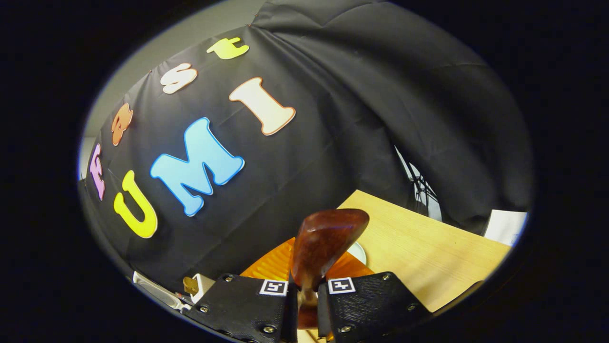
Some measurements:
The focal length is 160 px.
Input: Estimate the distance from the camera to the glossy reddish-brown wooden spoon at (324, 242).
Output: About 57 millimeters.
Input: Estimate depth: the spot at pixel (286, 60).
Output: About 563 millimeters.
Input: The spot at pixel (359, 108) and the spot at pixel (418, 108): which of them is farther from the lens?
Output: The spot at pixel (359, 108).
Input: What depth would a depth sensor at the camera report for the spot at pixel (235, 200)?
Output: About 529 millimeters.
